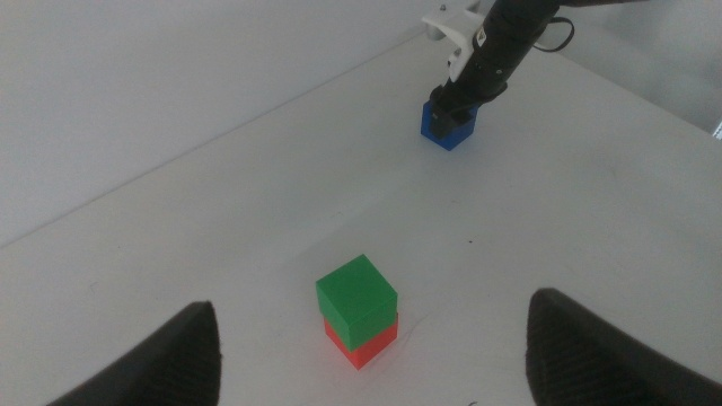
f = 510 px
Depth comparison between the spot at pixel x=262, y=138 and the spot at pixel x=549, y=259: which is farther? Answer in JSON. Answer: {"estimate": "spot at pixel x=262, y=138"}
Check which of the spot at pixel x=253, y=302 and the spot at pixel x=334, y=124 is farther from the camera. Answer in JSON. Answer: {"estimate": "spot at pixel x=334, y=124"}
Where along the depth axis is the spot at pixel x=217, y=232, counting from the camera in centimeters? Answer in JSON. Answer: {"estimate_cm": 60.4}
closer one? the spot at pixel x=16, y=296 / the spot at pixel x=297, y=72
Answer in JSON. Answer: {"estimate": "spot at pixel x=16, y=296"}
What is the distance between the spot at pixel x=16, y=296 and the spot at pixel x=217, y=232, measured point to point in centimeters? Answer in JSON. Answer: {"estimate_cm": 22.2}
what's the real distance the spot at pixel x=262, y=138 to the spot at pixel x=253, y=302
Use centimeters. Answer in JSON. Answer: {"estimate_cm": 26.0}
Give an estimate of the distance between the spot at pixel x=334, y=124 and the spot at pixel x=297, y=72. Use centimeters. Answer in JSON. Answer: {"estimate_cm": 8.8}
